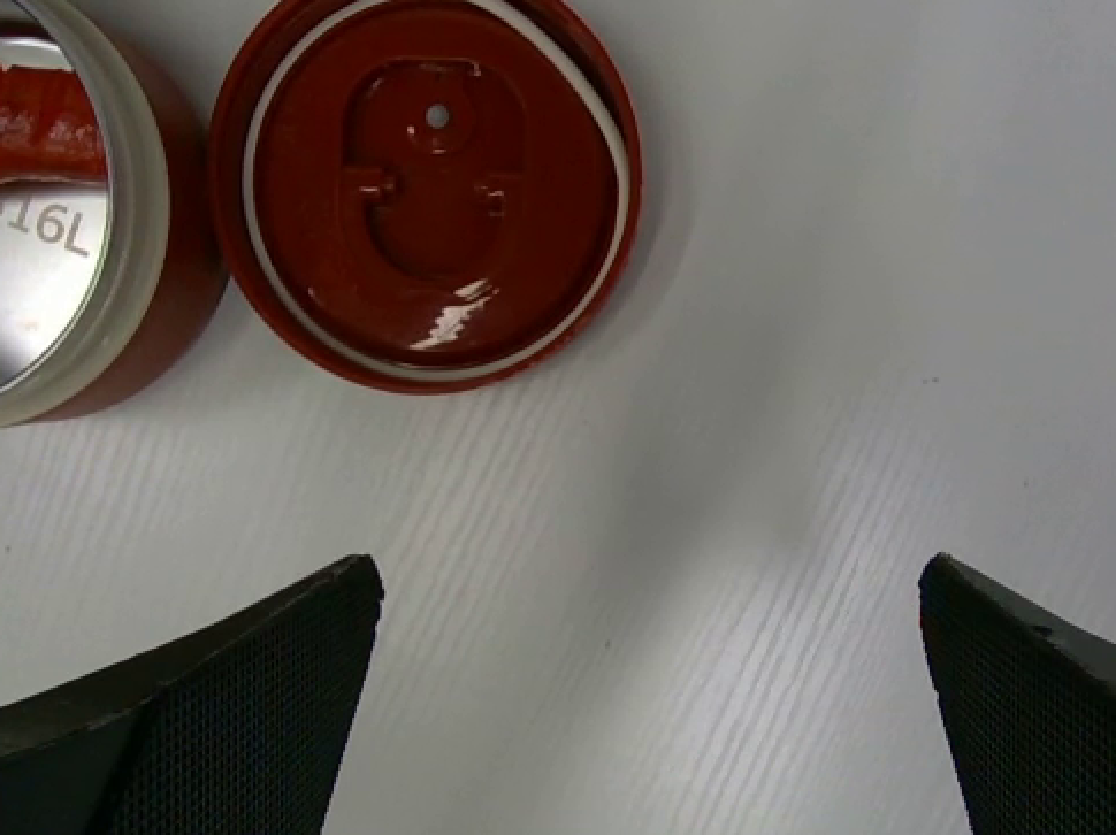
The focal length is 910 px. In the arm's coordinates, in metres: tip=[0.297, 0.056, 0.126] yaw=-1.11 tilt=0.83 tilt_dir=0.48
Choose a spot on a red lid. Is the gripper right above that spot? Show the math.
Red lid: at (426, 136)
Spot straight below the gripper: (653, 504)
Gap right in the picture ~ -0.063 m
Gap up in the picture ~ 0.102 m
Picture right, in the arm's axes = (cos(yaw), sin(yaw)) = (cos(-1.11), sin(-1.11)) = (0.445, -0.896)
Picture up, in the arm's axes = (-sin(yaw), cos(yaw)) = (0.896, 0.445)
Move = gap right * picture right + gap up * picture up = -0.063 * (0.445, -0.896) + 0.102 * (0.896, 0.445) = (0.063, 0.102) m
Target = tip + move = (0.297, 0.056) + (0.063, 0.102) = (0.360, 0.158) m
Distance to move = sqrt(0.063**2 + 0.102**2) = 0.120 m
Lined up (within 0.02 m)? 0.120 >= 0.02, so no
